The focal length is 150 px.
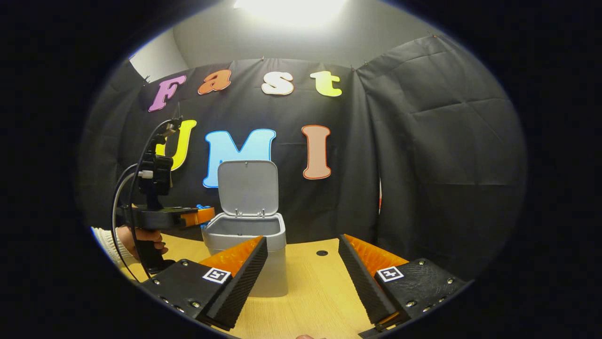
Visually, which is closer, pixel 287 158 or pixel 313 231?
pixel 287 158

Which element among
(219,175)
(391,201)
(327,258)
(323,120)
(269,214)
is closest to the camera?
(219,175)

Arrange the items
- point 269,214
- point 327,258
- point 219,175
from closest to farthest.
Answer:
point 219,175 → point 269,214 → point 327,258

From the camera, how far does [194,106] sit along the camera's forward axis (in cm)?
58.3

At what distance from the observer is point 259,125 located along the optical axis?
0.656 m

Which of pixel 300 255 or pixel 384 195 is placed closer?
pixel 300 255

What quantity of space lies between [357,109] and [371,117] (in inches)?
3.88

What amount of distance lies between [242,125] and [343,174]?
585 millimetres

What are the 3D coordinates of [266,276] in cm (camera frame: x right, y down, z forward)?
(-9.1, 28.9, 28.1)

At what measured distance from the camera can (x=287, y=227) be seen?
0.711 meters

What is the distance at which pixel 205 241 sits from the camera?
0.248 metres

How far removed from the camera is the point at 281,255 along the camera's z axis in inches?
11.29

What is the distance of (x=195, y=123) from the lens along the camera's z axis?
579 millimetres

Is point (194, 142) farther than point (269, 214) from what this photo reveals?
Yes

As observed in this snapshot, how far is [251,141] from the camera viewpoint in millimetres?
631

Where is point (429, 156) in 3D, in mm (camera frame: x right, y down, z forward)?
(527, -85, 451)

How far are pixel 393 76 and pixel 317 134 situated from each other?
0.608 m

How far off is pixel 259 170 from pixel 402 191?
0.627 metres

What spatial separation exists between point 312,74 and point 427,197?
98.5cm

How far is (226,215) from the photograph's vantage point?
41.8 centimetres

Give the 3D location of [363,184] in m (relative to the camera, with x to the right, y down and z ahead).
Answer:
(0.322, 0.064, 0.742)

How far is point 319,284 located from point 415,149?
72.6 cm

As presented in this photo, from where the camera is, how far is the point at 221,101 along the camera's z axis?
2.034ft
